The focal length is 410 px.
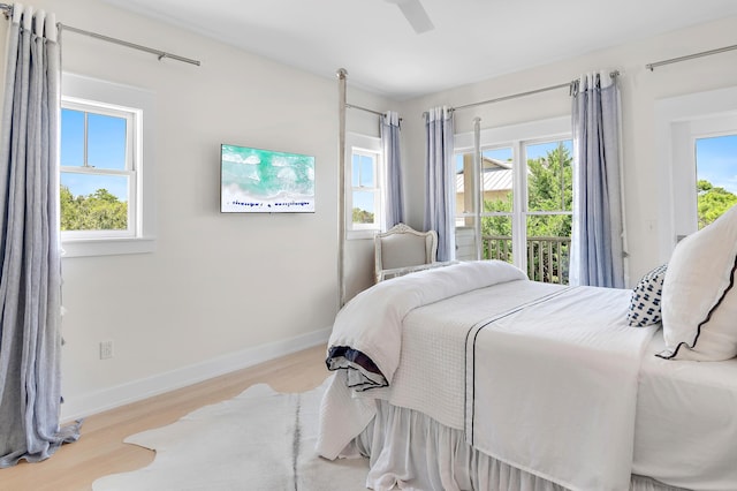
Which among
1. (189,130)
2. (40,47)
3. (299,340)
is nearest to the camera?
(40,47)

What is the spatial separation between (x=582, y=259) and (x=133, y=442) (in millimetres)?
3389

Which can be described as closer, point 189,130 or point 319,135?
point 189,130

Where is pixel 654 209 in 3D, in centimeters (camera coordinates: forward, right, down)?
(321, 225, -29)

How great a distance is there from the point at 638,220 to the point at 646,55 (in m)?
1.29

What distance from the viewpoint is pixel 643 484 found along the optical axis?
1.22m

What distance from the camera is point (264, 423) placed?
7.55ft

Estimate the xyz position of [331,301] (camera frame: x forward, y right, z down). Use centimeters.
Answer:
(408, -37, 56)

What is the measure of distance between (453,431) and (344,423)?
21.1 inches

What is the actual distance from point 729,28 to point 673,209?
130cm

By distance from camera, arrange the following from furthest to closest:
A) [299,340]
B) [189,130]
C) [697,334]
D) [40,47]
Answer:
[299,340]
[189,130]
[40,47]
[697,334]

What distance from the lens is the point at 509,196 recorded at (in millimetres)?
4133

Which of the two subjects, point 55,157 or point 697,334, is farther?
point 55,157

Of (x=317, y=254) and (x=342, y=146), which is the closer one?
(x=342, y=146)

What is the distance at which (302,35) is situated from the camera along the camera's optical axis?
123 inches

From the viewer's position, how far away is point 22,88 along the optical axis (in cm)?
214

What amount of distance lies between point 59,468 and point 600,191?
392 centimetres

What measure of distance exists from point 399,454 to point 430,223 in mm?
2988

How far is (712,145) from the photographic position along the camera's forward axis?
121 inches

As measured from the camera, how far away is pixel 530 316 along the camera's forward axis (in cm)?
172

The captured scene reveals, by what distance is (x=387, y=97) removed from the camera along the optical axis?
4.65 meters

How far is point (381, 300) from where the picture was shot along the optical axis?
1810mm

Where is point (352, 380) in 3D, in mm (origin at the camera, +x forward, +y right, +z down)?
(1743, -66, 578)
